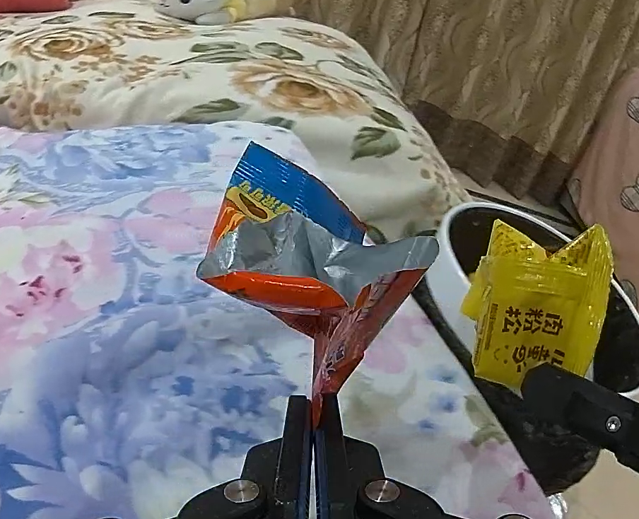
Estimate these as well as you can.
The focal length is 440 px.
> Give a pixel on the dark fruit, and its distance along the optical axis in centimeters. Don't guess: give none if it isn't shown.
none
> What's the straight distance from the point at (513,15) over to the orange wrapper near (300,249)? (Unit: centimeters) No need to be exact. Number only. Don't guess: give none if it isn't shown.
177
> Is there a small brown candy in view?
nope
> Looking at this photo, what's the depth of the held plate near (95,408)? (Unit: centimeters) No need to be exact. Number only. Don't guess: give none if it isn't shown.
none
